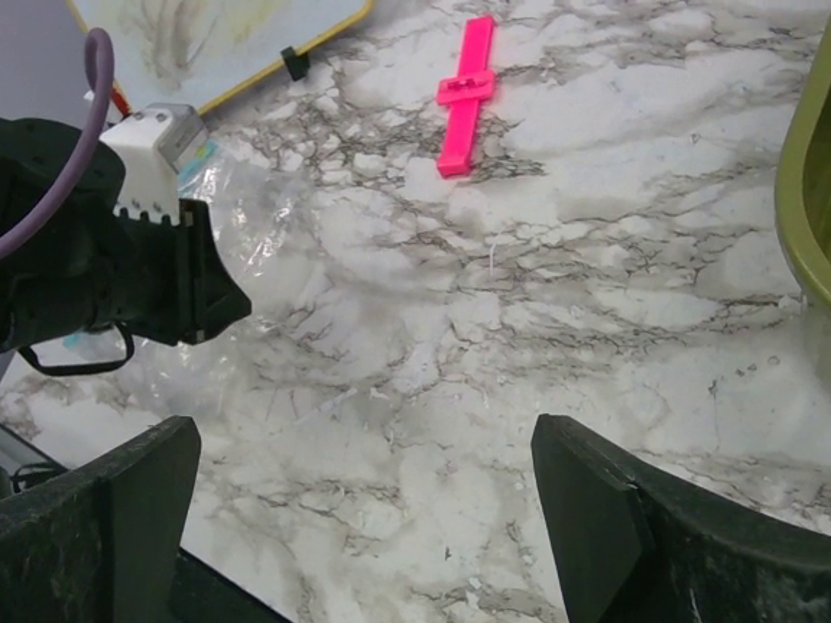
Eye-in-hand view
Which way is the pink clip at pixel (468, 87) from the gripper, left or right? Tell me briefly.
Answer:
Right, that's it.
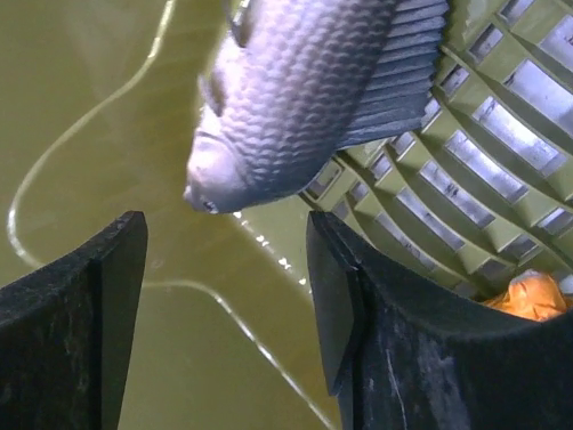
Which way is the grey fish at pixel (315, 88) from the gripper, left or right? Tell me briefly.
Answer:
Right, that's it.
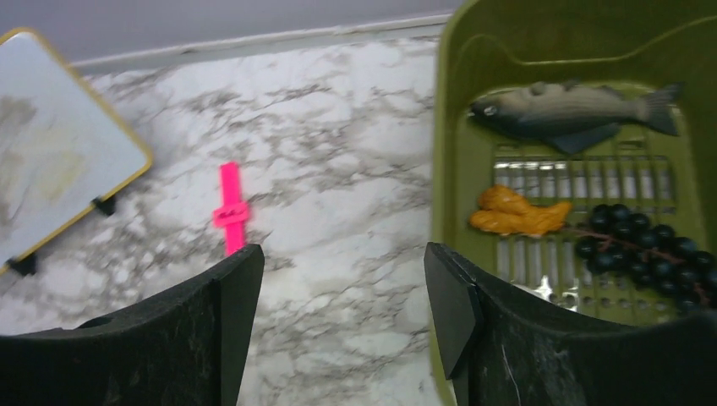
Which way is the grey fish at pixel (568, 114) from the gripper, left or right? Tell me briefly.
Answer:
Right, that's it.
